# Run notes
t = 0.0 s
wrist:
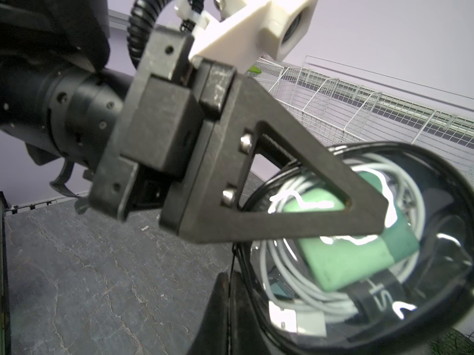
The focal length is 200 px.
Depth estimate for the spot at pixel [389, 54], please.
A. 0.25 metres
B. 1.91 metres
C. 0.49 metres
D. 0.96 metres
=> C
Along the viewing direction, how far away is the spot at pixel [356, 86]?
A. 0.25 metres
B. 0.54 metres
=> B
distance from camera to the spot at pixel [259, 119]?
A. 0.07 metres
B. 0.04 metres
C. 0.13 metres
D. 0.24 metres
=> A
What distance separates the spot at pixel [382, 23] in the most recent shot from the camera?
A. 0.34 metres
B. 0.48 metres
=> B
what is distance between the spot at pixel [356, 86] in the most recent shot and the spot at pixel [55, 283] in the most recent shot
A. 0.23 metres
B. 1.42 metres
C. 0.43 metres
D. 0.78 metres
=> D
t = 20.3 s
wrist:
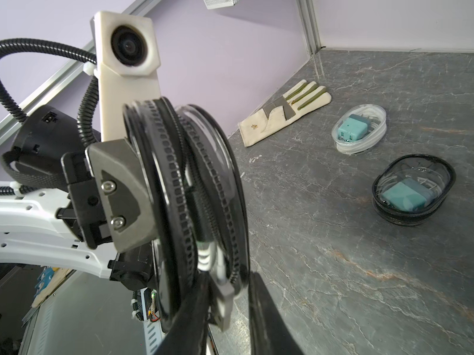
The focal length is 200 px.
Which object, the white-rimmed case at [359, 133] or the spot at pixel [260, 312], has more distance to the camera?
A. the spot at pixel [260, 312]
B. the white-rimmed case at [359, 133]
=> B
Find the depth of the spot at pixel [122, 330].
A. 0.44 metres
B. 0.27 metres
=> A
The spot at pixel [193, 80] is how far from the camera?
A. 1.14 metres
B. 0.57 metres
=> B
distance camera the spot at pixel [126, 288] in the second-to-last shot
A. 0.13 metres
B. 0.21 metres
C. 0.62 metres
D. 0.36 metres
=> D
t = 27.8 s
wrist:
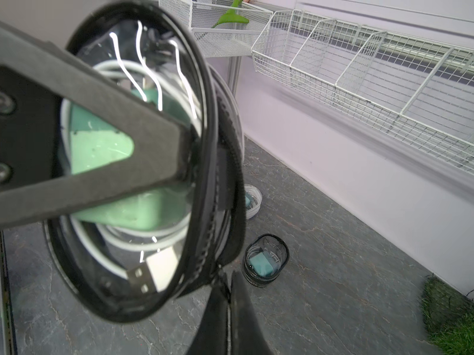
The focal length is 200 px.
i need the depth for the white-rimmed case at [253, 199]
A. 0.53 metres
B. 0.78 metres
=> A
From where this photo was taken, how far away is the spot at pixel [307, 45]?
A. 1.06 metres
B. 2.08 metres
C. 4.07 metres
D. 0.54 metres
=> D
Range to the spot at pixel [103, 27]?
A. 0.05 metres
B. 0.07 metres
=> B
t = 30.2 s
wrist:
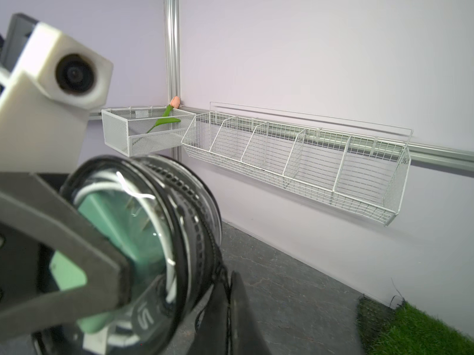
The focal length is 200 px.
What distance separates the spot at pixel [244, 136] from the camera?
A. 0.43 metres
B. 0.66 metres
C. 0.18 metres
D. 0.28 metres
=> B
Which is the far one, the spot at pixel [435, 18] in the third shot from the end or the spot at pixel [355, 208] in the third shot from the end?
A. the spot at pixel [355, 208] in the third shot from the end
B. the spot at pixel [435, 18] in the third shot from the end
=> B
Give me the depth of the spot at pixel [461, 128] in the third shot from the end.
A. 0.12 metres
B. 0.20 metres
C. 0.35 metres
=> C
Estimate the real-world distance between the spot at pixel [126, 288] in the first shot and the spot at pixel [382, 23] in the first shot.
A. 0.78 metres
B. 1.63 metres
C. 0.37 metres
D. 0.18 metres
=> A
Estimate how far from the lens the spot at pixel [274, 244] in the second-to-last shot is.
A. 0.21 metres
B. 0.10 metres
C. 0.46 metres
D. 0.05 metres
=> C
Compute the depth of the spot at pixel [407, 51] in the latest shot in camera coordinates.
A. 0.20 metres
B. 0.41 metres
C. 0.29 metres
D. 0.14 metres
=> B
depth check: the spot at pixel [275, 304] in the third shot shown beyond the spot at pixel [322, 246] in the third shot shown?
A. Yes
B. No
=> B
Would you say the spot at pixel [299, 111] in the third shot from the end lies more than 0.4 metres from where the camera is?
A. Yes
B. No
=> A
